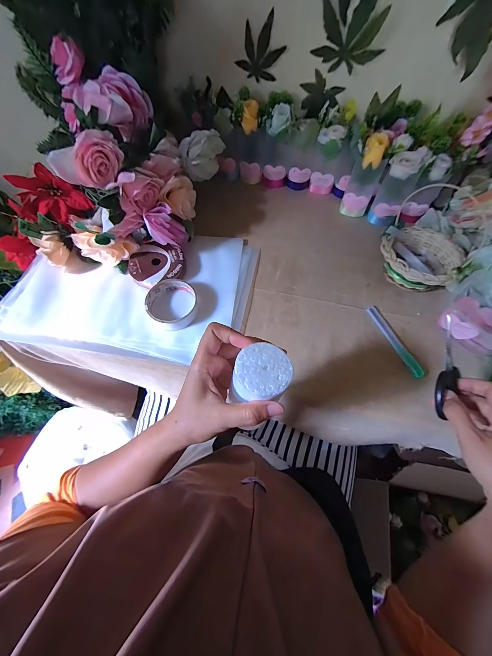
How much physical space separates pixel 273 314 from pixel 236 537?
29.5cm

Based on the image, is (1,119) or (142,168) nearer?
(142,168)

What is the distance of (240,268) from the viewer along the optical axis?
476 mm

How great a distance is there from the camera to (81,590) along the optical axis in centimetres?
17.0

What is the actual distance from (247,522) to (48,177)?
0.565 m

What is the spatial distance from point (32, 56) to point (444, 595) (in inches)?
39.47

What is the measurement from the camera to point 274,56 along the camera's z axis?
1.463 ft

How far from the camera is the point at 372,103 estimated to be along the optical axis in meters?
0.469

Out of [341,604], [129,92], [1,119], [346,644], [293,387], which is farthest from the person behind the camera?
[1,119]

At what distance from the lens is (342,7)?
385 mm

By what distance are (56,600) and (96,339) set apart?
32.2 cm

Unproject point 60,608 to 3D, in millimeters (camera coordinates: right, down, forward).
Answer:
(-110, 167, 158)

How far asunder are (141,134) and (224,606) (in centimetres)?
61.6

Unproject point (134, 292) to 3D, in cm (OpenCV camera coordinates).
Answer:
(-18.7, -6.0, 44.5)

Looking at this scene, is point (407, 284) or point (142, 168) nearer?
point (142, 168)

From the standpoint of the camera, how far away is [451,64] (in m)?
0.412

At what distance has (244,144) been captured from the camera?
544 mm

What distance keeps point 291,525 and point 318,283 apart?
35.6 cm

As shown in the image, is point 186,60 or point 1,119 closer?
point 186,60

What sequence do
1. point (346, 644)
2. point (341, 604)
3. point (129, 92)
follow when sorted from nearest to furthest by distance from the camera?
point (346, 644) < point (341, 604) < point (129, 92)

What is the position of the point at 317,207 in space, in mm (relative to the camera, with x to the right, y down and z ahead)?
(151, -255, 562)

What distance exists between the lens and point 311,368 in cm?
39.2

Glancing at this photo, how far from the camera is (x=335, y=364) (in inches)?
15.60
